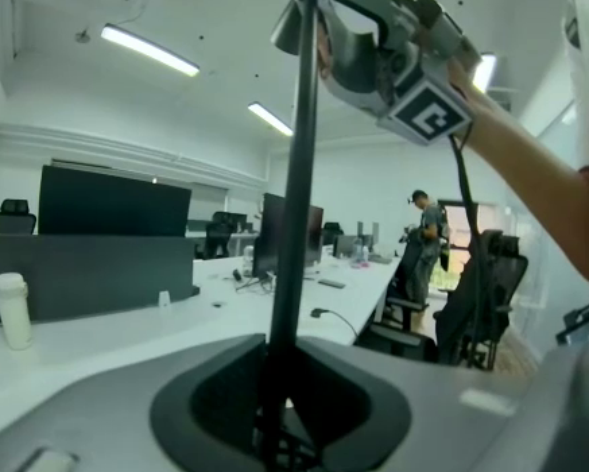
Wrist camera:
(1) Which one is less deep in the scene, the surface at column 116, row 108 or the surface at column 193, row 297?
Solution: the surface at column 193, row 297
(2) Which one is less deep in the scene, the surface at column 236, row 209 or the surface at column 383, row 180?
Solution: the surface at column 383, row 180
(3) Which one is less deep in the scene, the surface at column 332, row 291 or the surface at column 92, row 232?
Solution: the surface at column 92, row 232
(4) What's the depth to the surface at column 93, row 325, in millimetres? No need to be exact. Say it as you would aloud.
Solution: four hundred millimetres
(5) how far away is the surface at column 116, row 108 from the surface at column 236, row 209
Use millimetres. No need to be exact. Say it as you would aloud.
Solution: three thousand three hundred nine millimetres
